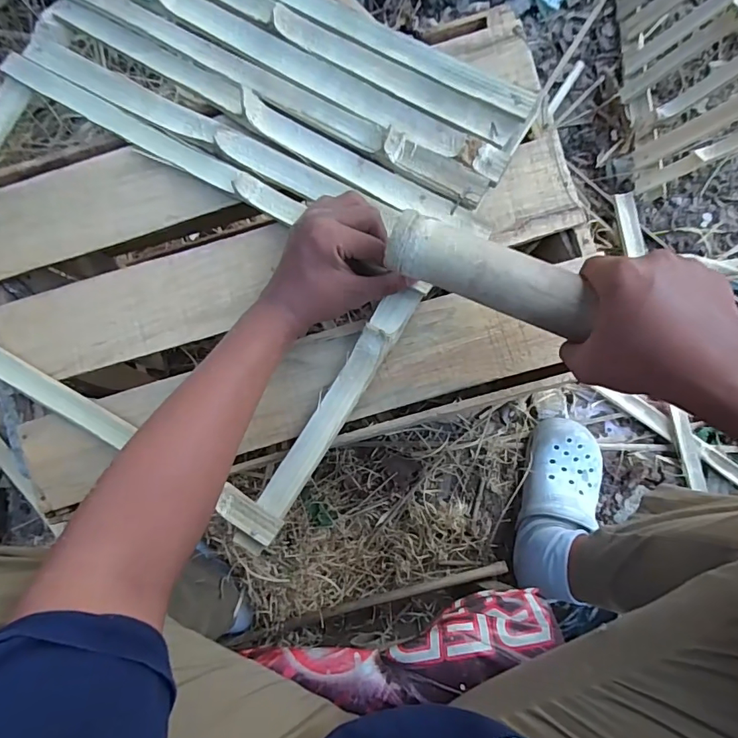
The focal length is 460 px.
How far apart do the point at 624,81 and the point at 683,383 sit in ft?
2.392

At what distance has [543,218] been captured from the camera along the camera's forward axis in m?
0.457

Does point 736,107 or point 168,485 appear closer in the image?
point 168,485

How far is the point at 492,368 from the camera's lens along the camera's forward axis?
1.449ft

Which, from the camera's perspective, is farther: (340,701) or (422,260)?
(340,701)

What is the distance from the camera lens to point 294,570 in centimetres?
67.2

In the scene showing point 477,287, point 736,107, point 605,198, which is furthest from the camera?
point 605,198

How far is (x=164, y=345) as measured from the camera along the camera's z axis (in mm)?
457

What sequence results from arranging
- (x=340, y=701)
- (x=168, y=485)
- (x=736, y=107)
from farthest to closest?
1. (x=736, y=107)
2. (x=340, y=701)
3. (x=168, y=485)

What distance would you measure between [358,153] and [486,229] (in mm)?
141

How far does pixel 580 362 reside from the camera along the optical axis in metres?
0.350

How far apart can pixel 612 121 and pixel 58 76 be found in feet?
2.600

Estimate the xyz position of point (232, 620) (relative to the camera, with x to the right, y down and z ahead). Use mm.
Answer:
(-198, 365, 639)

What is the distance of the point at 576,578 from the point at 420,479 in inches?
10.12

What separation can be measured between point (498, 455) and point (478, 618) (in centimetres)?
28.2

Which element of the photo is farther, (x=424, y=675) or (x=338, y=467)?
(x=338, y=467)

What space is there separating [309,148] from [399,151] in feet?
0.291

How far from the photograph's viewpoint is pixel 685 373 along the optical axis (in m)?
0.288

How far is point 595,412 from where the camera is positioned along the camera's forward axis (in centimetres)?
76.0

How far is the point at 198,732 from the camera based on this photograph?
0.326m

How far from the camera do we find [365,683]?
0.475 metres

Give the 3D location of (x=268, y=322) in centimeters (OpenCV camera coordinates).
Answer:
(-8.4, -3.6, 38.4)

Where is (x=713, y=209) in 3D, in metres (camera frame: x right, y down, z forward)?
(0.551, -0.250, 0.787)
